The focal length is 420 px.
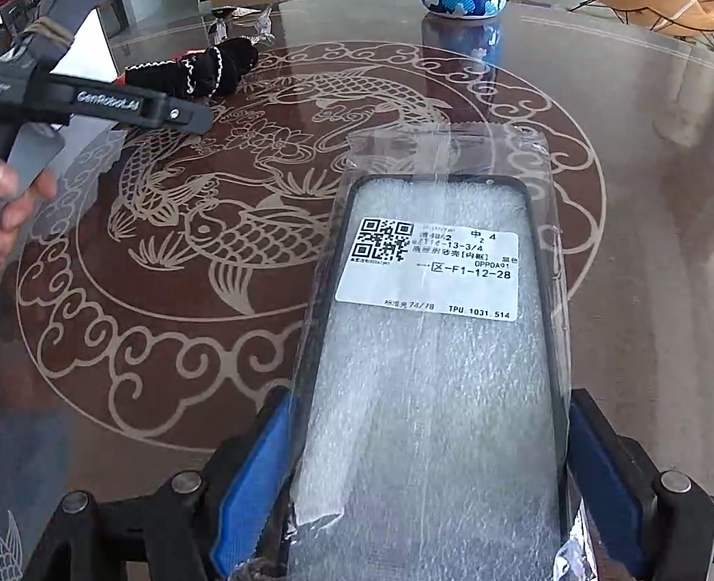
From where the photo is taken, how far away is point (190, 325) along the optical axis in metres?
0.155

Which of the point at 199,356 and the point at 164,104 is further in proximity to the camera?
the point at 164,104

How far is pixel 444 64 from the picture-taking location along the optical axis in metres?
0.271

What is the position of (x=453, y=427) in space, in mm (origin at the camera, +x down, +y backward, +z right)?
(36, -103, 24)

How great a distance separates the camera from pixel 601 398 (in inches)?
4.49

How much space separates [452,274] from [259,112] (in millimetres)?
193

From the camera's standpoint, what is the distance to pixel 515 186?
0.149 meters

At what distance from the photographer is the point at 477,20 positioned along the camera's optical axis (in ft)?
1.112

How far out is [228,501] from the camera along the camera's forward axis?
0.072m

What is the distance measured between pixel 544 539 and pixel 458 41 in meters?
0.351

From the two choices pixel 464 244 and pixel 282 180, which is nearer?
pixel 464 244

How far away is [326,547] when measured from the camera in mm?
90

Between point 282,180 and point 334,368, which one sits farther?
point 282,180

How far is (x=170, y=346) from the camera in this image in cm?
15.1

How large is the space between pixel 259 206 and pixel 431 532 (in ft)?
0.512

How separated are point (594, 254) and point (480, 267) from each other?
0.195 feet

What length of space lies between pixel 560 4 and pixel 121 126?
2.641 meters

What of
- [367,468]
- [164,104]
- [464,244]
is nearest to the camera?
[367,468]

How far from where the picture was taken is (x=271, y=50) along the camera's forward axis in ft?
1.100

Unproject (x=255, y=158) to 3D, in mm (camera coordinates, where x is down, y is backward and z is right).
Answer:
(-72, -219, -58)

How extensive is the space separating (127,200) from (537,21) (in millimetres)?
401

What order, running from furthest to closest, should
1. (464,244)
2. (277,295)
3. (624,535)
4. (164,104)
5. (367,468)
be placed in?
(164,104), (277,295), (464,244), (367,468), (624,535)

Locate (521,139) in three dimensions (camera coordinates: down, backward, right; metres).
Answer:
(-0.068, -0.168, 0.072)
